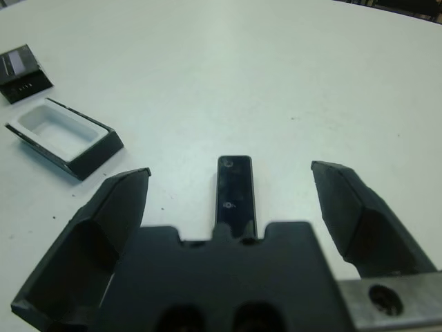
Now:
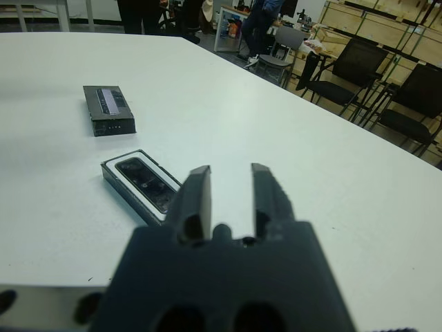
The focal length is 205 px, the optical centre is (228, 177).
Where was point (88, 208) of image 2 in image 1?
[7, 174]
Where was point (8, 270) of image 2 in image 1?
out of view
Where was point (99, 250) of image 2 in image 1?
[20, 209]
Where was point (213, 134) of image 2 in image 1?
[144, 59]
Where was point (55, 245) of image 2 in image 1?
out of view
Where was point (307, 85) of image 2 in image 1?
out of view
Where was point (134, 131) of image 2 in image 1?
[50, 85]
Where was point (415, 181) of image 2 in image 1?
[405, 41]
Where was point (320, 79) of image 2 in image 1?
out of view
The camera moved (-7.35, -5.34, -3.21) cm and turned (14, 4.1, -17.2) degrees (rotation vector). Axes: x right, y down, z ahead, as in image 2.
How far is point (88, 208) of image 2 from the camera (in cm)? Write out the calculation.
In image 1: (7, 174)
Lens distortion: too large to triangulate
Depth by eye ≈ 20.3 cm
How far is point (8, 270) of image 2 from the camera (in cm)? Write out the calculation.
In image 1: out of view, so can't triangulate
Depth by eye ≈ 14.9 cm
